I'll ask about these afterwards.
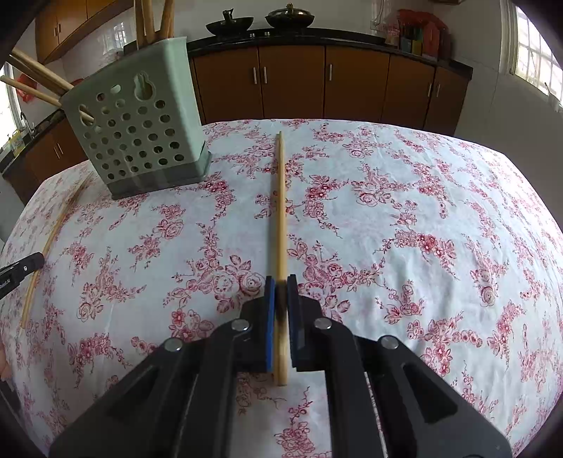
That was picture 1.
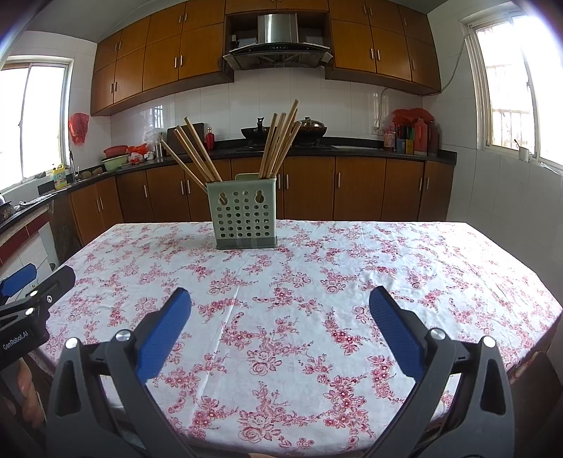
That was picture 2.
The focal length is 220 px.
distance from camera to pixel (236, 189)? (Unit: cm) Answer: 38.2 centimeters
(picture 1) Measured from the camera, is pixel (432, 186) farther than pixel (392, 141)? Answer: nope
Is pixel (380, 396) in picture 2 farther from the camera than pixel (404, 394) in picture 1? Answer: yep
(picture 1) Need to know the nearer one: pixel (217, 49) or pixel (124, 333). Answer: pixel (124, 333)
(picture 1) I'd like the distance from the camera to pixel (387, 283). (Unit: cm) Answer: 12.6 centimeters
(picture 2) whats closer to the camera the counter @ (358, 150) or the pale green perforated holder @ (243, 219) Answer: the pale green perforated holder
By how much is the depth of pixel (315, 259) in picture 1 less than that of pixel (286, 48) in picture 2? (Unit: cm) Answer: 107.4 centimeters
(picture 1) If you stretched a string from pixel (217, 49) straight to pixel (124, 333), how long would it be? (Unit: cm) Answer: 131.5 centimeters
